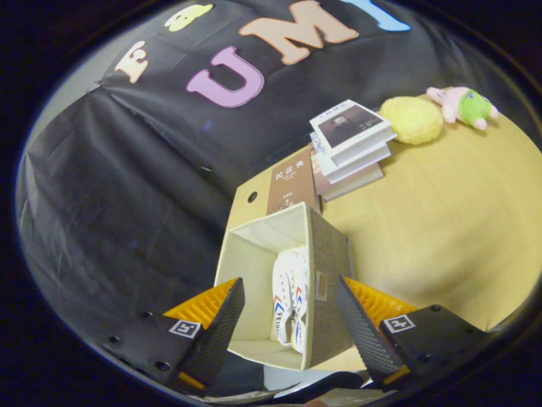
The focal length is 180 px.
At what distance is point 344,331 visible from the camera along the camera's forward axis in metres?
0.193

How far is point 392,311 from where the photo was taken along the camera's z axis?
70mm

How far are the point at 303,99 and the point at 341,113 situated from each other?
0.883 ft

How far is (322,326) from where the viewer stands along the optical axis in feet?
0.534

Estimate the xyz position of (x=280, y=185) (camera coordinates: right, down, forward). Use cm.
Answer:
(2.9, -6.5, 58.5)

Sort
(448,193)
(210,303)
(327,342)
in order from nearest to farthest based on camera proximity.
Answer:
(210,303) < (327,342) < (448,193)

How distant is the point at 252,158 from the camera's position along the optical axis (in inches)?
36.52

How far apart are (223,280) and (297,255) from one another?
0.526 feet

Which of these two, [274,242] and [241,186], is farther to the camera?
[241,186]

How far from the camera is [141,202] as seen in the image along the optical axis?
70.7 centimetres

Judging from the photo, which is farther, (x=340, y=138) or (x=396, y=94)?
(x=396, y=94)

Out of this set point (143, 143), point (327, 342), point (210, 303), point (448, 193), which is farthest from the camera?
point (143, 143)

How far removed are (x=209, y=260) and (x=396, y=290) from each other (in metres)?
0.815

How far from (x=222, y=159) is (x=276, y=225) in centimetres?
75.3

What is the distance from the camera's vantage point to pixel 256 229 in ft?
1.129

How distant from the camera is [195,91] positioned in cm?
64.1

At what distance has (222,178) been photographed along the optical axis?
1.018 meters

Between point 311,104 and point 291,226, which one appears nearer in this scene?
point 291,226

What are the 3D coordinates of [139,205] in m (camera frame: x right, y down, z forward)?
(-0.609, 0.002, 0.695)

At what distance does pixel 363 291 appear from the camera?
103 millimetres

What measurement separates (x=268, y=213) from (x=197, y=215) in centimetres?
50.8

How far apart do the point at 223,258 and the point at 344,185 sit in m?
0.321

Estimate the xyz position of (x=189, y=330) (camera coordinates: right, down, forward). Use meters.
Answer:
(-0.043, 0.069, 0.063)
